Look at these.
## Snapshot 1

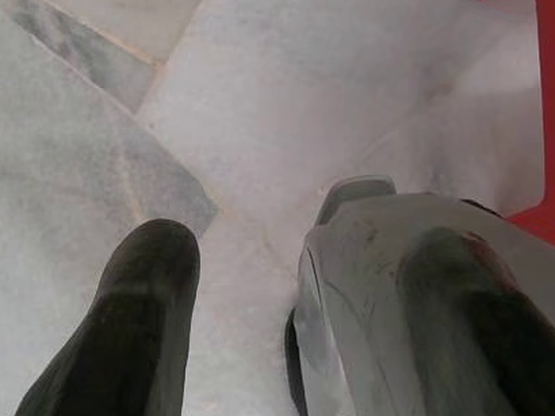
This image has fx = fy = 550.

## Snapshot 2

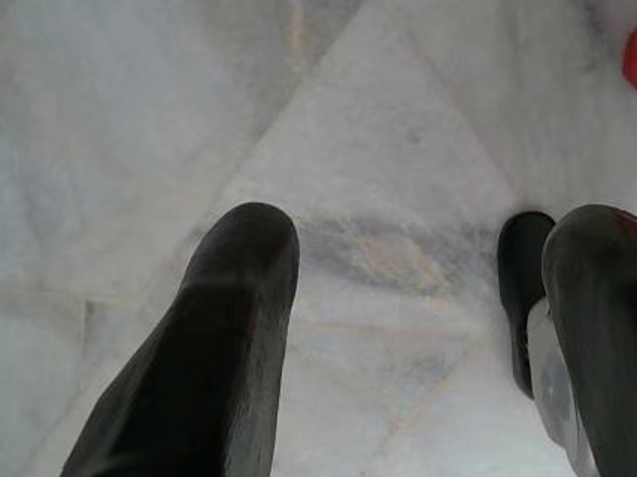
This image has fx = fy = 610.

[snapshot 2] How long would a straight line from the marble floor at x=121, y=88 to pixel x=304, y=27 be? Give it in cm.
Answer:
Estimated: 22.1 cm.
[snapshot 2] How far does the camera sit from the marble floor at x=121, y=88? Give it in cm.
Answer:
The marble floor at x=121, y=88 sits about 70.8 cm away.
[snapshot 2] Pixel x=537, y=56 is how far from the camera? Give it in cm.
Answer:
Its depth is about 60.4 cm.
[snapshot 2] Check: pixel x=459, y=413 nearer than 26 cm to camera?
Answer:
No.
